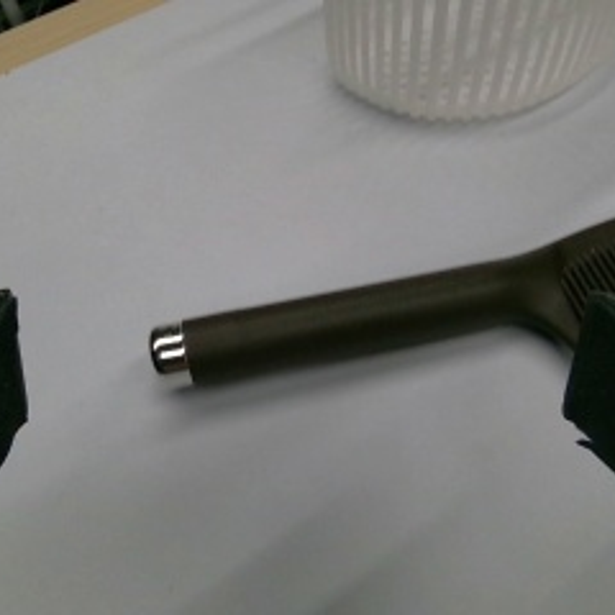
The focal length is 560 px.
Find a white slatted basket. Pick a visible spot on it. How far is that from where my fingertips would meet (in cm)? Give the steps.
Where the fingertips would meet: at (303, 344), depth: about 11.4 cm
White slatted basket: at (467, 52), depth: about 18.8 cm
Ahead = object depth - fingertip depth = 18.8 - 11.4 = 7.4 cm
Right of the fingertips: about 6.2 cm
Down from the fingertips: about -9.4 cm
Straight-line distance = sqrt(ahead^2 + right^2 + down^2) = sqrt(7.4^2 + 6.2^2 + (-9.4)^2) = 13.5 cm
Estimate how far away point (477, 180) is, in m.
0.20
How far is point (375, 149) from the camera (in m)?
0.21
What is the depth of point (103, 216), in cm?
21.0
